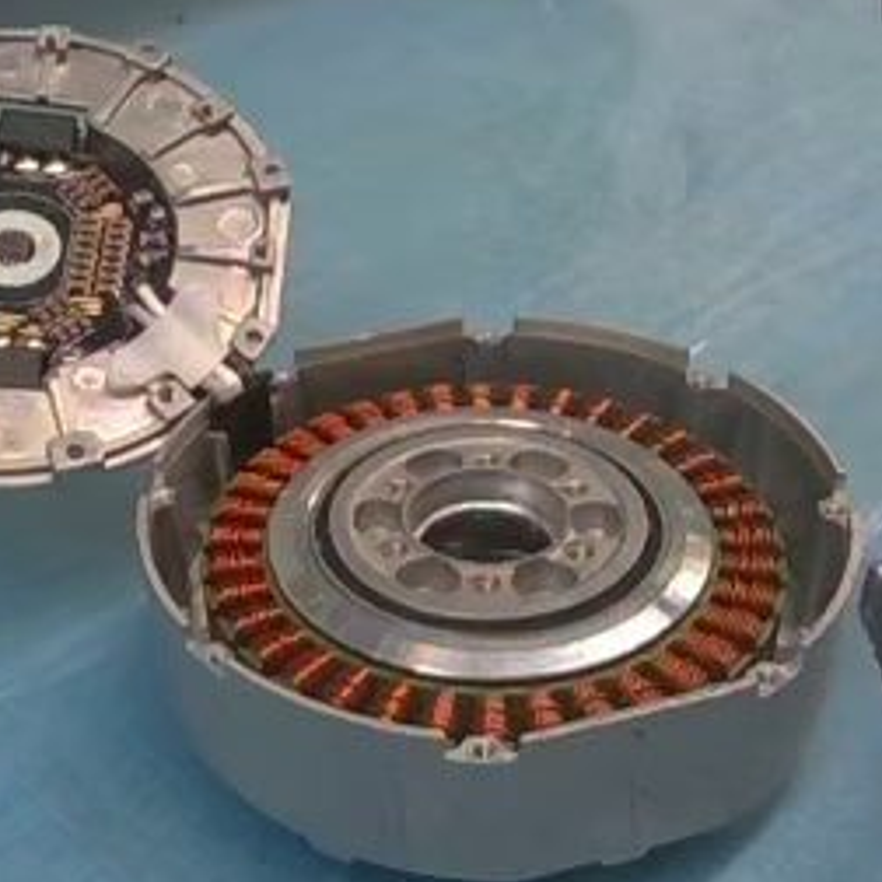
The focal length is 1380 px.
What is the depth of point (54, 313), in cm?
21.9
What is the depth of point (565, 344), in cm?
21.1
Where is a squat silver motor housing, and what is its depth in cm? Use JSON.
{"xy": [600, 789], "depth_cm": 15.8}
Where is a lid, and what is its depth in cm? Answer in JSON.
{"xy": [8, 253], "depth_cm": 22.4}
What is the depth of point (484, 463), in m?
0.197
